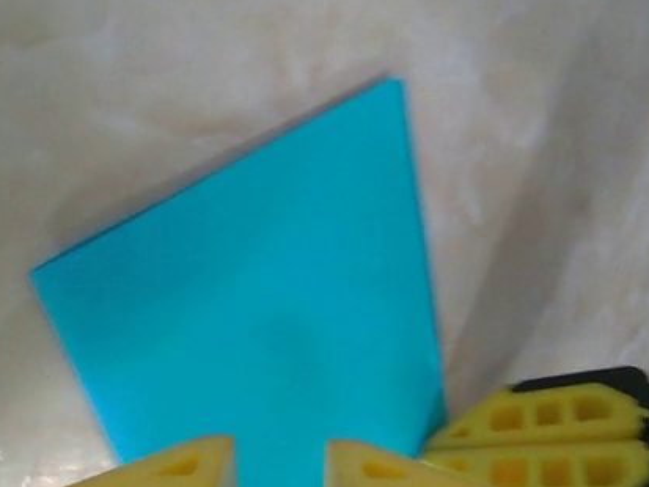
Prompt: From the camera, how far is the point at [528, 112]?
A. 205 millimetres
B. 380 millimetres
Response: A. 205 millimetres

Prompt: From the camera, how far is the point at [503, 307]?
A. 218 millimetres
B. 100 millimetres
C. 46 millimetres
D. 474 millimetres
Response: A. 218 millimetres

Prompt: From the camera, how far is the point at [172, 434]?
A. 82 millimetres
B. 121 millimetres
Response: B. 121 millimetres

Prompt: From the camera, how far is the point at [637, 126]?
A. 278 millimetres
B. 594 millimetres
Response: A. 278 millimetres

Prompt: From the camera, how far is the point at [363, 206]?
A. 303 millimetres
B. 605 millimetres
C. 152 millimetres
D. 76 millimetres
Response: C. 152 millimetres

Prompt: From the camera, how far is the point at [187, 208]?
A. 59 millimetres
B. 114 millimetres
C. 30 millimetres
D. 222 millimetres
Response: B. 114 millimetres

